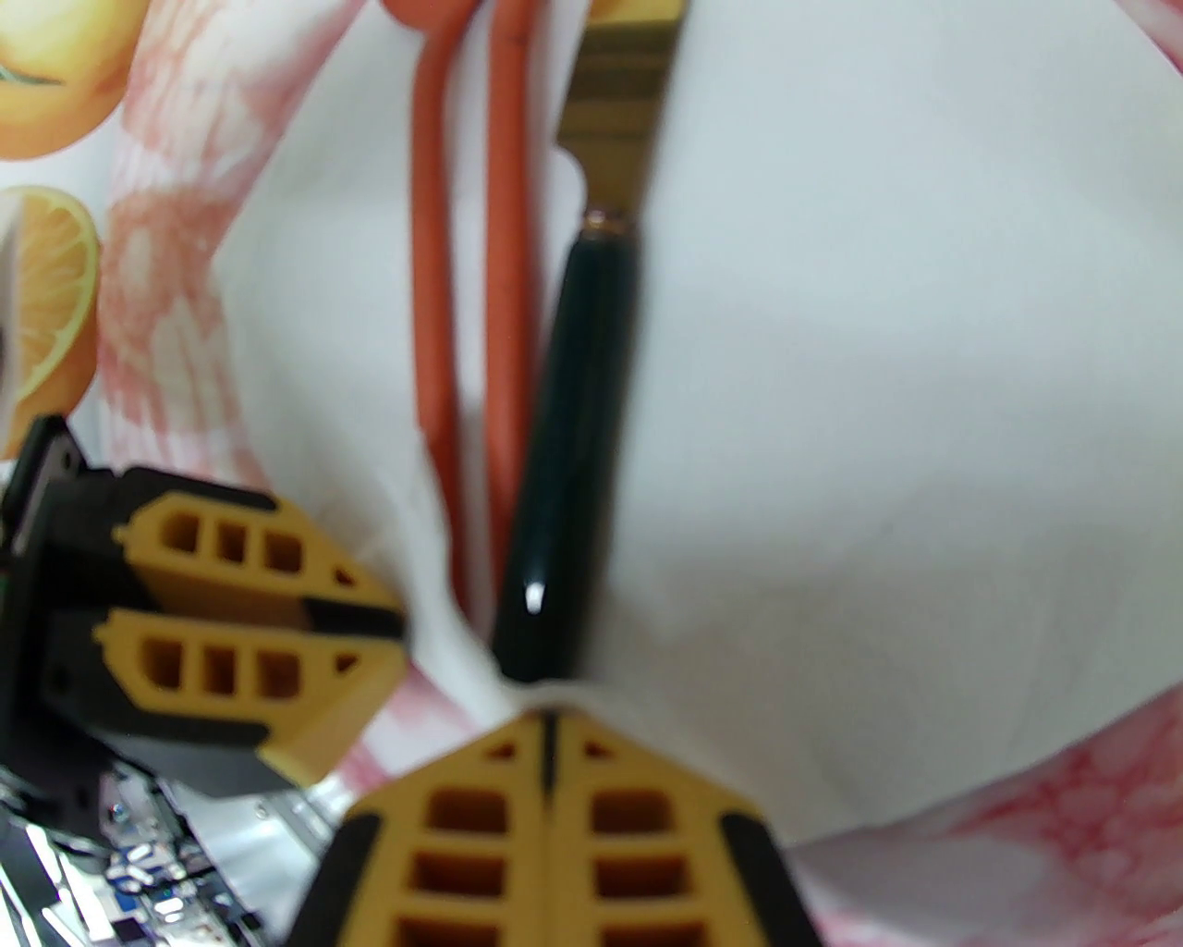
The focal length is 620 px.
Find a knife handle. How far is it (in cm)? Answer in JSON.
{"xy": [580, 392], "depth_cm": 8.5}
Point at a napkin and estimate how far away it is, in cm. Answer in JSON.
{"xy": [893, 567], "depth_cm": 6.6}
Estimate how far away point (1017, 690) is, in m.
0.055
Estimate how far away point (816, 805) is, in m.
0.074
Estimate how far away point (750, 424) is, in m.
0.077
